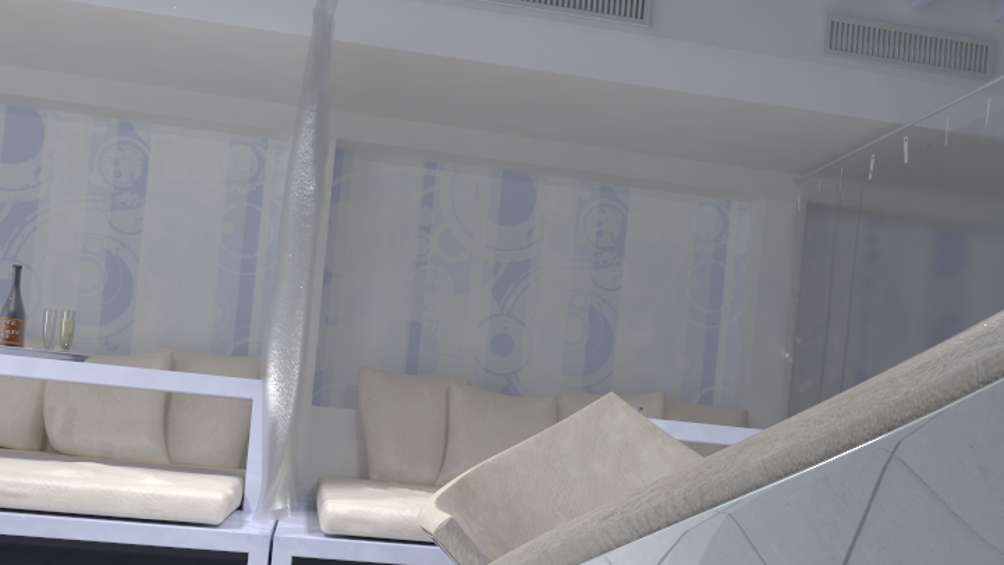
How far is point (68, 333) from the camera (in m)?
4.229
